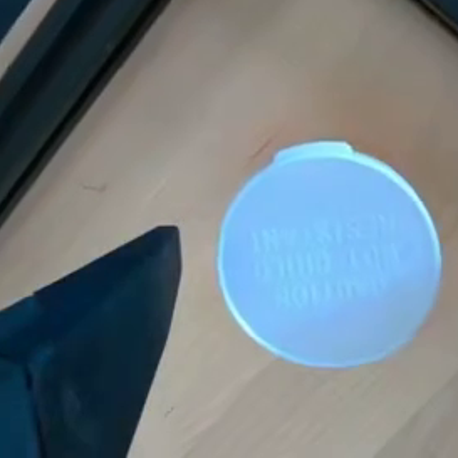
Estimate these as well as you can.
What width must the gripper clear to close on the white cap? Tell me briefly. Around 4.4 centimeters across.
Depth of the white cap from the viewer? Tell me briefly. Around 10.6 centimeters.
